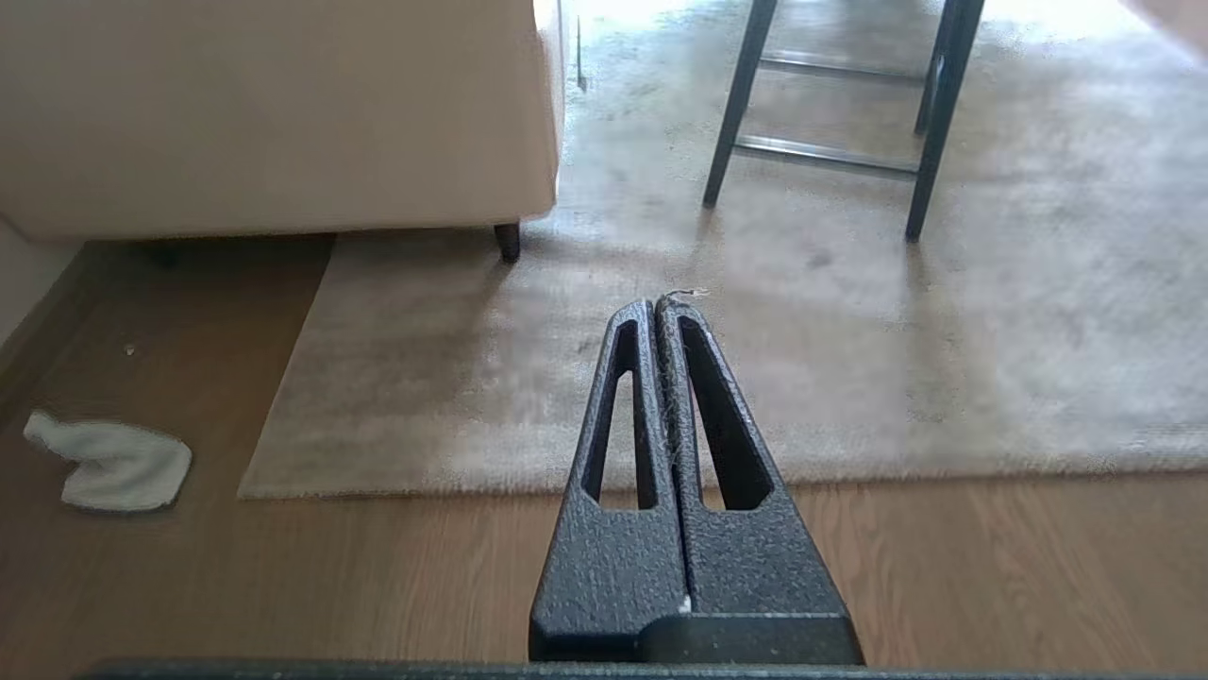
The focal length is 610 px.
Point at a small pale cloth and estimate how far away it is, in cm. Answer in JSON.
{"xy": [108, 462], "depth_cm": 82.7}
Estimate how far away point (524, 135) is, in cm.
83.8
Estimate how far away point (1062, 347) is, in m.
0.936
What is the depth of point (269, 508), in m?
0.822
